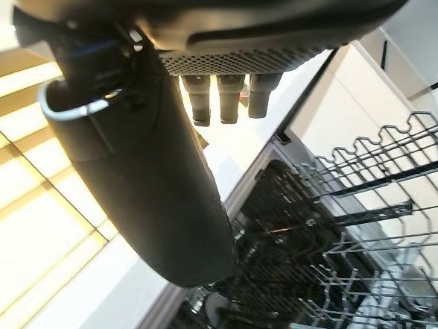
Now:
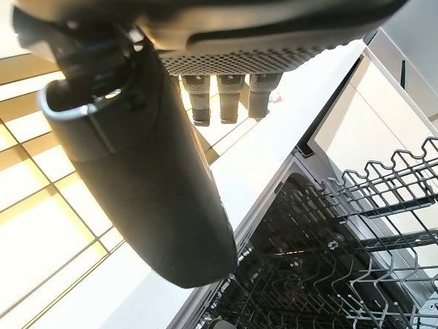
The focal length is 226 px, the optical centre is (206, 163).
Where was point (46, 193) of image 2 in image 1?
[42, 189]
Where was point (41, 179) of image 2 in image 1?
[36, 176]
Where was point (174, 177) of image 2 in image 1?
on the gripper
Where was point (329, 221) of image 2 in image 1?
[305, 201]
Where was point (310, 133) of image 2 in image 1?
[287, 122]
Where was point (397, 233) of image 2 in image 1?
[364, 210]
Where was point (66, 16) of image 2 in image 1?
on the gripper
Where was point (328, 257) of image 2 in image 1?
[308, 232]
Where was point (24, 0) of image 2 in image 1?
on the gripper
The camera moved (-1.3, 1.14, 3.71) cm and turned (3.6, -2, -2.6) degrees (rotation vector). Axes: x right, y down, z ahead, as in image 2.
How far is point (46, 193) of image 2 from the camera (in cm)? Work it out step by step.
Same point in image 1: (42, 189)
Lens distortion: small
Corrected for the turn = (42, 189) rotated by (-3.6, 2, 2.6) degrees = (51, 195)
Shift in x = 51 - 46 = 5 px, too small to triangulate
Depth ≈ 68.7 cm
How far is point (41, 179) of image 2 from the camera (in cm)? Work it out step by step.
Same point in image 1: (36, 176)
Lens distortion: small
Corrected for the turn = (36, 176) rotated by (-3.6, 2, 2.6) degrees = (47, 182)
Shift in x = 47 - 41 = 6 px, too small to triangulate
Depth ≈ 70.0 cm
